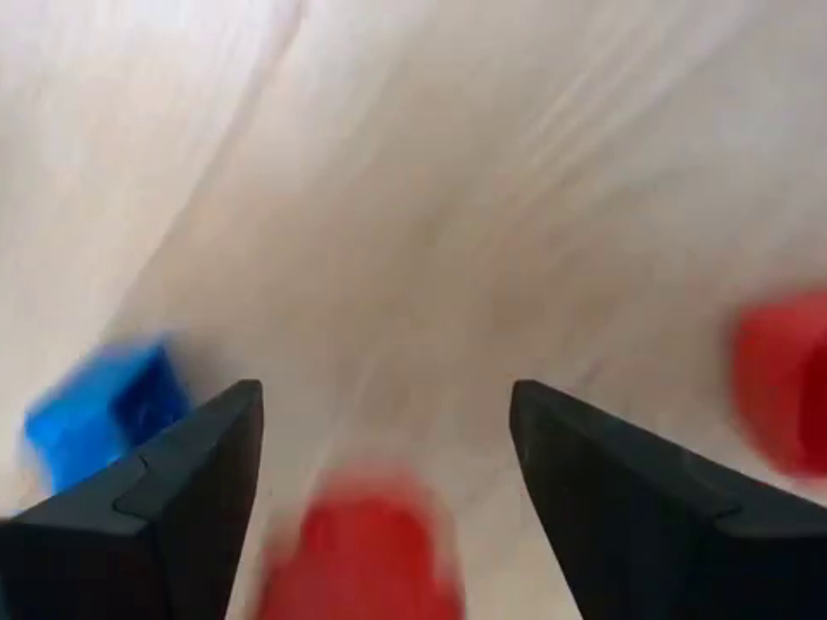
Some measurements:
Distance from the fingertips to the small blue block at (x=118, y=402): 5.3 centimetres.
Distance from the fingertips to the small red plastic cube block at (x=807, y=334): 9.1 centimetres.
